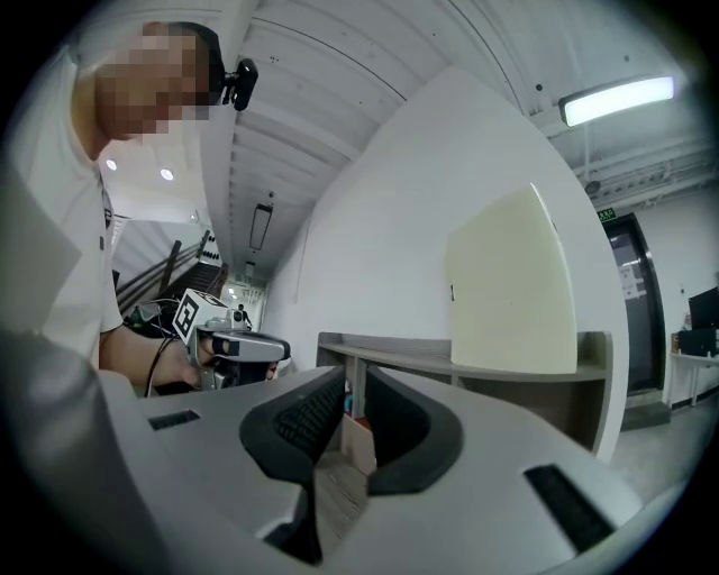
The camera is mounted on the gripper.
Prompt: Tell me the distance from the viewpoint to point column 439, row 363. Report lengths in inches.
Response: approx. 13.0 in

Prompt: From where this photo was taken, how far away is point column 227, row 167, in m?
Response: approx. 1.370 m

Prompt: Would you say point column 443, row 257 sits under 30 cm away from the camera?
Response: no

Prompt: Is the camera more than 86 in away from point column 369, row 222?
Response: no

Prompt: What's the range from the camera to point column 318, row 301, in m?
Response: approx. 1.211 m

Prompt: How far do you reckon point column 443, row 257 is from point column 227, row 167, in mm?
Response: approx. 2273 mm

